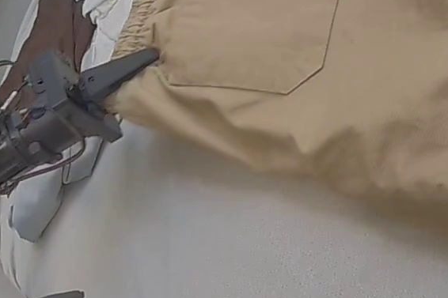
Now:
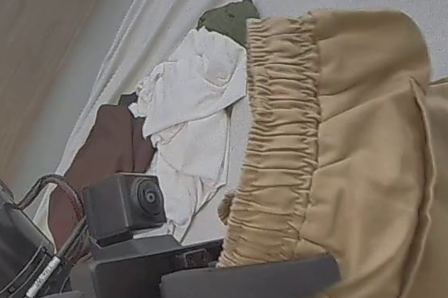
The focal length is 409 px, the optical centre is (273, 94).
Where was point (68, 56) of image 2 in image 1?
out of view
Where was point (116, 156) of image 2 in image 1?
[58, 38]
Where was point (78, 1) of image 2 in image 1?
out of view
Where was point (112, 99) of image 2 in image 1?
out of view
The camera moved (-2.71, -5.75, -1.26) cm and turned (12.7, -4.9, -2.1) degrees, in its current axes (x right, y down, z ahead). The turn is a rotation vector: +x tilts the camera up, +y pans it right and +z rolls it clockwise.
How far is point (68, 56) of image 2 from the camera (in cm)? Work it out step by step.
Same point in image 1: out of view, so can't triangulate
Depth by eye ~ 102.0 cm
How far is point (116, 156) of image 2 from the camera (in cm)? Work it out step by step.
Same point in image 1: (58, 38)
Lens distortion: too large to triangulate
Depth by eye ~ 60.0 cm
